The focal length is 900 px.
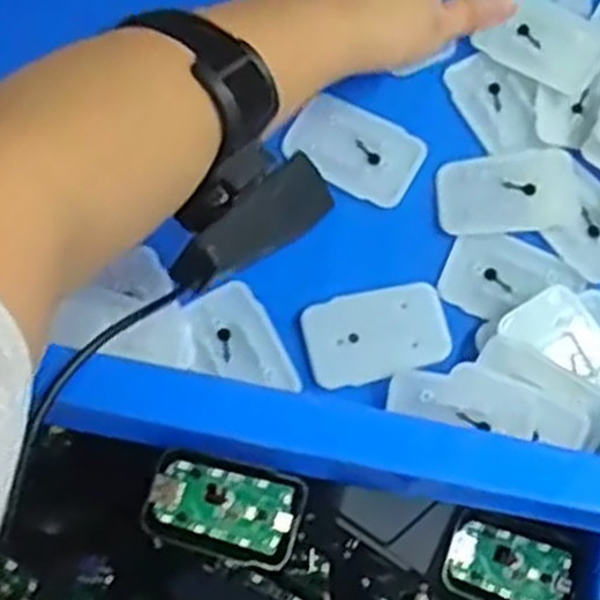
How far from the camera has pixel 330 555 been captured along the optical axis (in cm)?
45.7

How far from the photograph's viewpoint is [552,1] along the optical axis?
1.604 feet

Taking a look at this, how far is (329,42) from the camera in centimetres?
41.0

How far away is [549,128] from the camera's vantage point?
18.41 inches

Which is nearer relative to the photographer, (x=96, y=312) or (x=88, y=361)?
(x=88, y=361)

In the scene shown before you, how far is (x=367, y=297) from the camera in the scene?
1.475ft

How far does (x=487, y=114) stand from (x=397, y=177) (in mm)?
59

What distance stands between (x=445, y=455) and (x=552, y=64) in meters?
0.260

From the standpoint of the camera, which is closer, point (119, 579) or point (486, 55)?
point (119, 579)

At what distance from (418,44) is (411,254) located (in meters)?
0.102

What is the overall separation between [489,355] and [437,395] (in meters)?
0.032

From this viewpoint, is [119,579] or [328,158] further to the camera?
[328,158]

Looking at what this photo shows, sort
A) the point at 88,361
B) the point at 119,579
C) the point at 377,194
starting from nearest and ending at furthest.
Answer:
the point at 88,361
the point at 119,579
the point at 377,194

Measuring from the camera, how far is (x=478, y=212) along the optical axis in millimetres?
459

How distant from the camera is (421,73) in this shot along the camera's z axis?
484mm

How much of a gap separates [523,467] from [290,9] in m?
0.224

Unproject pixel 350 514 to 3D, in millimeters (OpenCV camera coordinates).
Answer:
(24, 101, 423)

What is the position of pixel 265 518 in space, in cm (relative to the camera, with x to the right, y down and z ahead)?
(-1.6, 10.3, 42.5)

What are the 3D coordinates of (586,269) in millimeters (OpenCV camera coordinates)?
(144, -16, 446)

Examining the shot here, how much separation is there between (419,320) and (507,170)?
9.2 centimetres

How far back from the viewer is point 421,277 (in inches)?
17.92

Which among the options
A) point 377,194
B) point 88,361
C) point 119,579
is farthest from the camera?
point 377,194

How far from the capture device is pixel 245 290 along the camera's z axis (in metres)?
0.457
